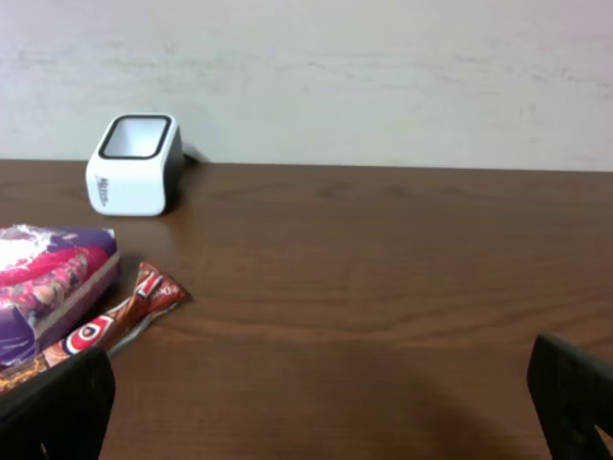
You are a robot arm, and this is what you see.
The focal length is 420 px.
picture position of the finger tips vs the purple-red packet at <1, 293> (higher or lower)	lower
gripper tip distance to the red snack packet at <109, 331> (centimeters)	24.8
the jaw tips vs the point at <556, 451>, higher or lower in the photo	higher
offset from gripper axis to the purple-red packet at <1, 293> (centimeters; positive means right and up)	[-20.4, -7.9]
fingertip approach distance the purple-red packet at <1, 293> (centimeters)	15.3
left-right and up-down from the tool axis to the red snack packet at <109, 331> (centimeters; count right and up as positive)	[-14.5, -11.8]
